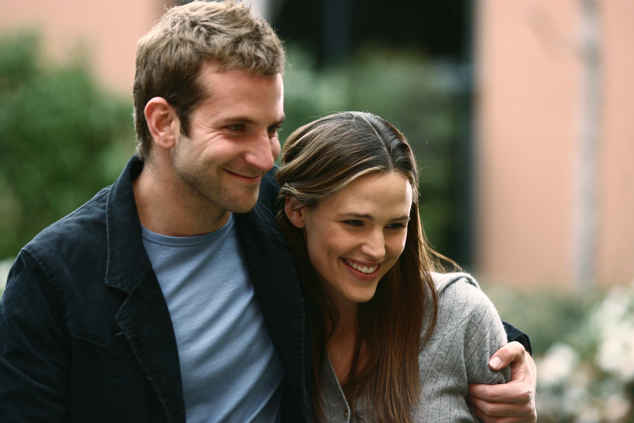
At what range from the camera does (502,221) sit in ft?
68.1

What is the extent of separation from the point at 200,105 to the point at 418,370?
1.37 meters

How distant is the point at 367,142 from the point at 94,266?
1.19 m

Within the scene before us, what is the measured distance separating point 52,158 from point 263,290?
1122 cm

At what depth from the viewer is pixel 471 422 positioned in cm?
537

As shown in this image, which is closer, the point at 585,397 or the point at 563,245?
the point at 585,397

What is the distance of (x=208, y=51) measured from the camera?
4652mm

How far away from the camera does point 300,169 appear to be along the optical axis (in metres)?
5.39

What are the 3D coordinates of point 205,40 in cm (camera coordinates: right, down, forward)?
(-36, -55, 470)

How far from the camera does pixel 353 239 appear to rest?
5141mm

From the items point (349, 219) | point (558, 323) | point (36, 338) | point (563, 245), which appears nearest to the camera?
point (36, 338)

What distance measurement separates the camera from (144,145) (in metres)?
5.11

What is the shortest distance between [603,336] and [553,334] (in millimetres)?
3005

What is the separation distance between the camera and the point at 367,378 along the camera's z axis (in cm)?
541

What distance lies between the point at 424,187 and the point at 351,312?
1514 cm

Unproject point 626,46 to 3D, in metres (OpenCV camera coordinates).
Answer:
(3.64, -1.94, 17.06)

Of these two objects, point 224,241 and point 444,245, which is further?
point 444,245

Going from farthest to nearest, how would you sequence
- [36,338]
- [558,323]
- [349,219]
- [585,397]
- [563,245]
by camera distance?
1. [563,245]
2. [558,323]
3. [585,397]
4. [349,219]
5. [36,338]

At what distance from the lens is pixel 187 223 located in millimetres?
4988

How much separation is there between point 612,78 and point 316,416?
12.8 meters

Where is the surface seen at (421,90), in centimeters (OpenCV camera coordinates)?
(145, -168, 2019)

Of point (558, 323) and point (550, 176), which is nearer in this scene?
point (558, 323)

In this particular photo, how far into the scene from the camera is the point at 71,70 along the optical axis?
1689cm
